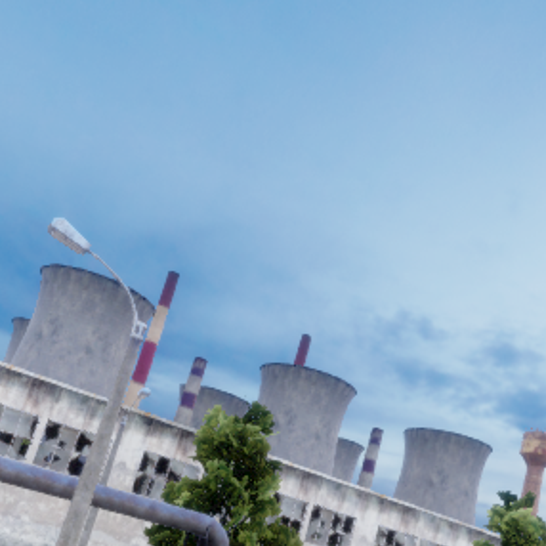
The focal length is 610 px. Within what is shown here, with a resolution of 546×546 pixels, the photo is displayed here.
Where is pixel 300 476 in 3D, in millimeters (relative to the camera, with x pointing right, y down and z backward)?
(1851, 13942, -38801)

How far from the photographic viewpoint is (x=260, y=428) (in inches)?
734

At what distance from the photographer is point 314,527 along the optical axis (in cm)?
6251

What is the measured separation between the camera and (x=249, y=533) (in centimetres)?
1779

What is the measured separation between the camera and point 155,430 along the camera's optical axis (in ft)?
115

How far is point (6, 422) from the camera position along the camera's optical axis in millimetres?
45081

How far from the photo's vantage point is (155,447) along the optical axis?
3481cm

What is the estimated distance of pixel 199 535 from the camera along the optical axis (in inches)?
626

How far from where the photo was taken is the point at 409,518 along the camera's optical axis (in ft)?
138

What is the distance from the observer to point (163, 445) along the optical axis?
1380 inches
